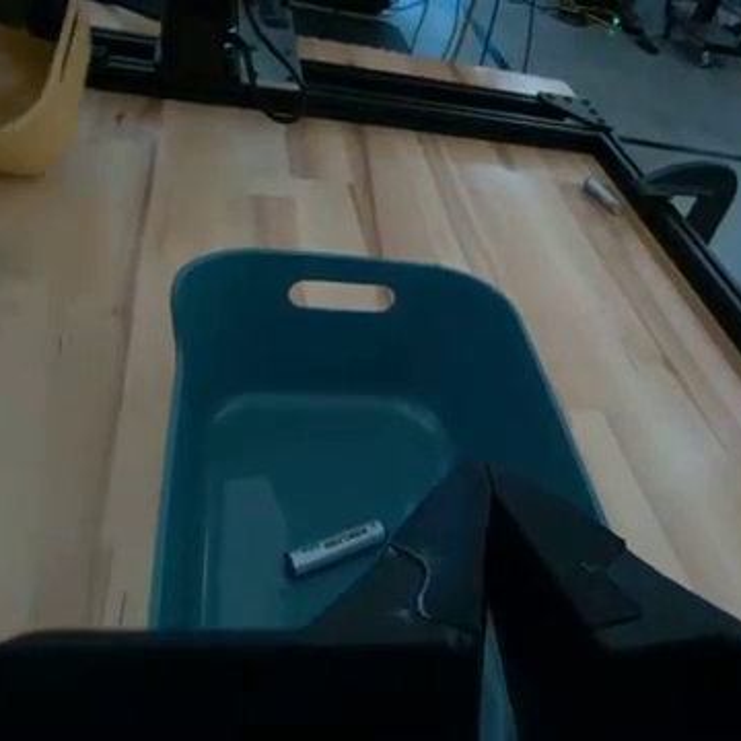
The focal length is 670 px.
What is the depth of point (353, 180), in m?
0.501
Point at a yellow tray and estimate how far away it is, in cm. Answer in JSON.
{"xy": [25, 73], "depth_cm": 40.7}
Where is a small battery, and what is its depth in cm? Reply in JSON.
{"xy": [346, 544], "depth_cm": 27.2}
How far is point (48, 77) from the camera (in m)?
0.410
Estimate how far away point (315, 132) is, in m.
0.541
